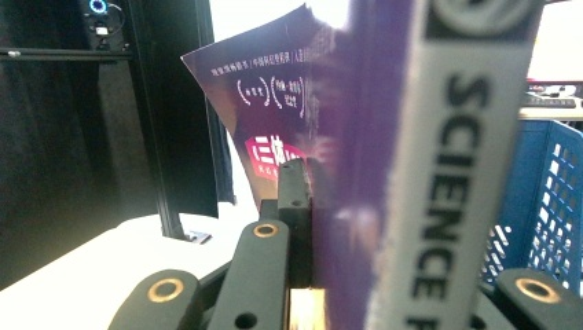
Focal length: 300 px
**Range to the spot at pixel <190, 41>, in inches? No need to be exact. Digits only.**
55

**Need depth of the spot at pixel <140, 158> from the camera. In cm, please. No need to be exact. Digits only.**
160

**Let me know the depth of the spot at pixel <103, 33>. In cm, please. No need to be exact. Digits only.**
131

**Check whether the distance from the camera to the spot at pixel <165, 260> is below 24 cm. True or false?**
false

